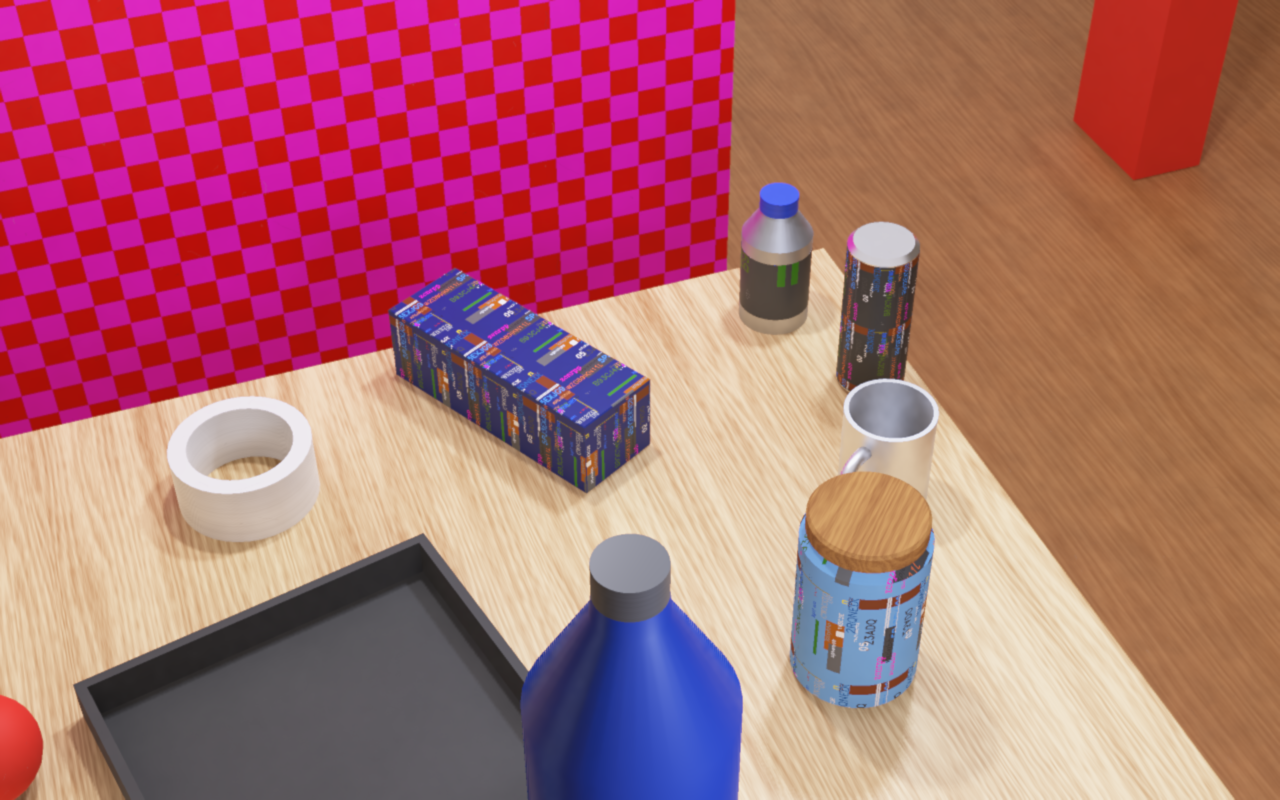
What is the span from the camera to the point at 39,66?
142.7 cm

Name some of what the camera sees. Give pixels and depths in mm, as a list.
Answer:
- tray (324, 696): 1164 mm
- can (877, 304): 1318 mm

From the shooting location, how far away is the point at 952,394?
2.34 m

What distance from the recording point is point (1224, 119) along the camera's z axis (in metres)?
2.82

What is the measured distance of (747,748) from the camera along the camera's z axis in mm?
1135

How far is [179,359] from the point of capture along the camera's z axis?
5.424 ft

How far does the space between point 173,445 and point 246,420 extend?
60 mm

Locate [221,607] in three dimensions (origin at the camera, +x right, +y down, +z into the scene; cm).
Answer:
(-28.5, 14.1, 122.6)

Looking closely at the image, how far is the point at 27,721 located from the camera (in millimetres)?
1091

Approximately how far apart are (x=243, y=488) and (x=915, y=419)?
47.5cm

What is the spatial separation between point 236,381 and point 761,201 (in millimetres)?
580

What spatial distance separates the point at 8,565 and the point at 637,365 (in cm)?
48.8

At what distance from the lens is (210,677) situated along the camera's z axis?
117.6cm

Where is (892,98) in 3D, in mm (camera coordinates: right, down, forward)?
(404, -482, 2875)

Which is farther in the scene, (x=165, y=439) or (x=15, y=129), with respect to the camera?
(x=15, y=129)

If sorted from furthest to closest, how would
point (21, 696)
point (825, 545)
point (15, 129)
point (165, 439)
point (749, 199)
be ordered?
point (749, 199)
point (15, 129)
point (165, 439)
point (21, 696)
point (825, 545)

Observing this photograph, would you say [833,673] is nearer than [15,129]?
Yes

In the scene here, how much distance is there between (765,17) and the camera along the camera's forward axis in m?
3.07
